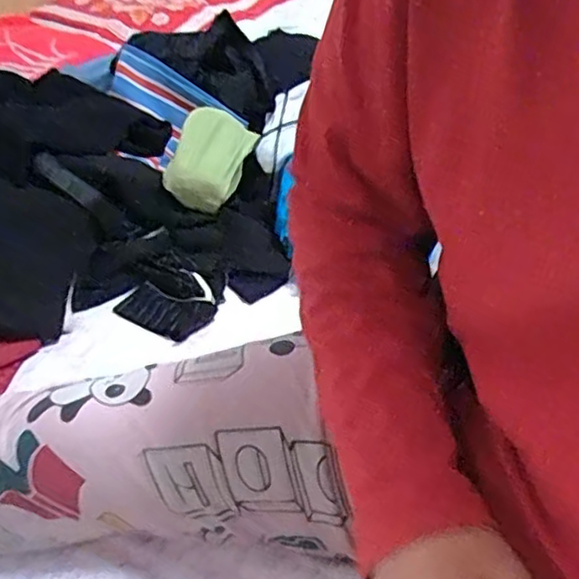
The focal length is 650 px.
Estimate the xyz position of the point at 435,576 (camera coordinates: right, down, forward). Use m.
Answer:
(0.064, 0.127, 0.283)

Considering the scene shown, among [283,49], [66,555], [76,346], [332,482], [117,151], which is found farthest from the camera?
[283,49]

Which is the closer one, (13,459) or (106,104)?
(13,459)

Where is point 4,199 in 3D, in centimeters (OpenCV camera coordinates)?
(-29.8, -9.4, 69.7)

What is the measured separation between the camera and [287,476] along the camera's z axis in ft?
1.462

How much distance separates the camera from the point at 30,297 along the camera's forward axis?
0.718 metres

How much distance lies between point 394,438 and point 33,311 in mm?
509

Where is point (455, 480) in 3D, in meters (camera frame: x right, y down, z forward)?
(0.082, 0.095, 0.320)

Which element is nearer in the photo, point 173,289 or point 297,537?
point 297,537

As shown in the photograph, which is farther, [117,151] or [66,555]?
[117,151]

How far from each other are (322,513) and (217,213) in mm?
423

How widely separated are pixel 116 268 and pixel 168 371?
310mm

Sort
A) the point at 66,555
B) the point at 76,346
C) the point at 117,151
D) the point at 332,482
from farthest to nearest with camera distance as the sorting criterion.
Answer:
the point at 117,151
the point at 76,346
the point at 66,555
the point at 332,482

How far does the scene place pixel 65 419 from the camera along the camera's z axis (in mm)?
448

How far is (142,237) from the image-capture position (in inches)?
30.39

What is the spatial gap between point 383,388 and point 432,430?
3.3cm

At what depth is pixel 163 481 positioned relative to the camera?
1.444 ft

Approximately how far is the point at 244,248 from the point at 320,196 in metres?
0.400

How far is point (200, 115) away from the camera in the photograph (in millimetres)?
831

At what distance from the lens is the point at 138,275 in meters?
0.758

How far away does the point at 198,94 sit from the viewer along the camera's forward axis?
0.850 m

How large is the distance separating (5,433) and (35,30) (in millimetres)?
989

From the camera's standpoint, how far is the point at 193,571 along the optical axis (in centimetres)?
49.6
